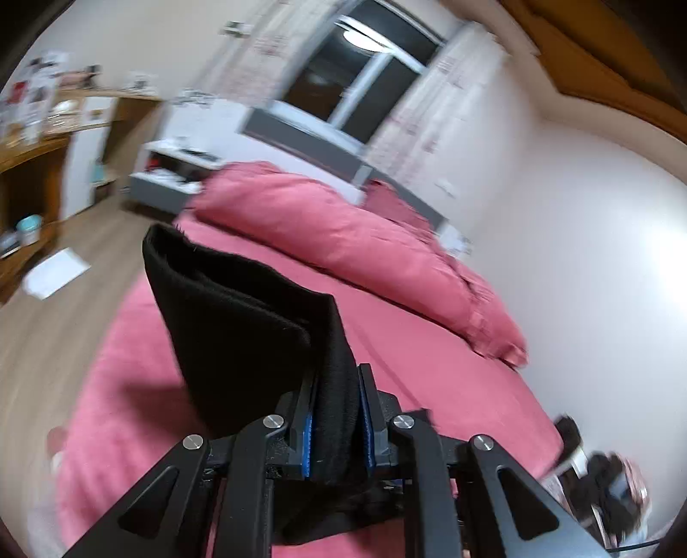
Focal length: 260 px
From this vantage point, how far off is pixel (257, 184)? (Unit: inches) 26.1 in or so.
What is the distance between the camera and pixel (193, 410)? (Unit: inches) Roughly 11.0 in from the viewpoint.
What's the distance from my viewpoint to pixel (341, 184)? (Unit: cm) 182.6 cm, roughly.
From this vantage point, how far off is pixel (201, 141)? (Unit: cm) About 135.1 cm.
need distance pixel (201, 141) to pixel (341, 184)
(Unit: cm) Approximately 107.1 cm.
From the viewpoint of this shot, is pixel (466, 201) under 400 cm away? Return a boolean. true
